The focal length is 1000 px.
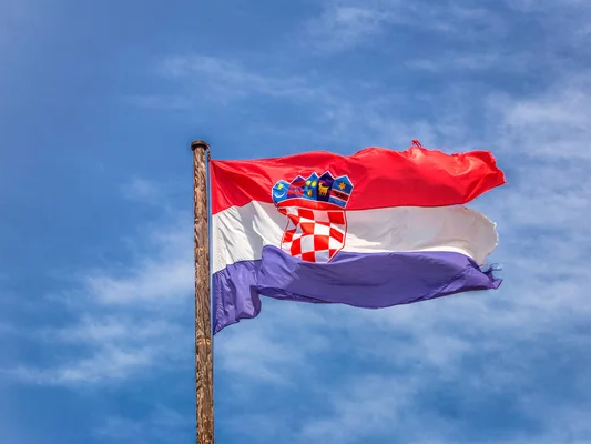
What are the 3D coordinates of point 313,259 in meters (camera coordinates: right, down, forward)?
(0.34, 0.71, 19.05)

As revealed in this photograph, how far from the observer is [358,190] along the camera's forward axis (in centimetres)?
2032

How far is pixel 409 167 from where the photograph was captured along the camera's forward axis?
20.6 meters

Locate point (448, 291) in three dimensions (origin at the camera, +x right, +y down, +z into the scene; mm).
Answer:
(3003, 1360, 19579)

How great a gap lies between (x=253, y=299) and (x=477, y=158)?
5932mm

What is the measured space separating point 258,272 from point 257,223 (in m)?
1.23

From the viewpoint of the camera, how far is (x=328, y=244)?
63.8ft

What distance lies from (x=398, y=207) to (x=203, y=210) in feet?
15.8

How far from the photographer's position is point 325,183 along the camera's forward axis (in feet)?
66.0

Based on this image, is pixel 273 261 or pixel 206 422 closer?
pixel 206 422

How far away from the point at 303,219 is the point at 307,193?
0.64 meters

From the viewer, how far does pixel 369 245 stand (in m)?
19.9

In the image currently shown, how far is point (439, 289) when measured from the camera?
1955 centimetres

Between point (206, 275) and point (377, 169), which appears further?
point (377, 169)

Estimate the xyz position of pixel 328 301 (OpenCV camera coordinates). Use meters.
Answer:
(0.63, 1.50, 18.90)

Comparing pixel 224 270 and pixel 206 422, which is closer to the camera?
pixel 206 422

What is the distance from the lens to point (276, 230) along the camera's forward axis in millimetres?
19221

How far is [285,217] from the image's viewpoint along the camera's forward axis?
63.9 ft

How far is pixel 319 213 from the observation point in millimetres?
19795

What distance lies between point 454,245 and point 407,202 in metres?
1.29

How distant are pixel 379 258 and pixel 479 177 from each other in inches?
112
